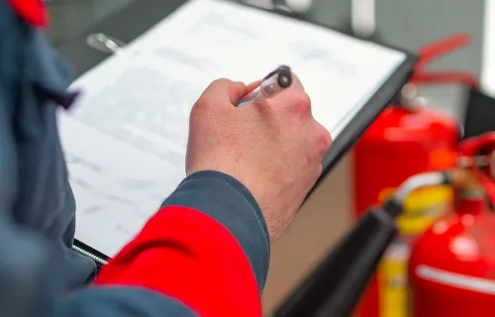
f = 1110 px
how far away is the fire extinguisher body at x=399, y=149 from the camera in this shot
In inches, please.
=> I'd estimate 57.3 inches.
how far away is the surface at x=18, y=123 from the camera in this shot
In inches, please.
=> I'd estimate 29.3 inches.
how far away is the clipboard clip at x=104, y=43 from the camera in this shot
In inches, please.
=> I'd estimate 43.3 inches.
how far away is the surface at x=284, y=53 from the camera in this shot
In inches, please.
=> I'd estimate 42.5 inches.
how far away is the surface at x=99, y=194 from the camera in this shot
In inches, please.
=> I'd estimate 38.1 inches.
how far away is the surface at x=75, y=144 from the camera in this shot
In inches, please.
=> I'd estimate 39.8 inches.
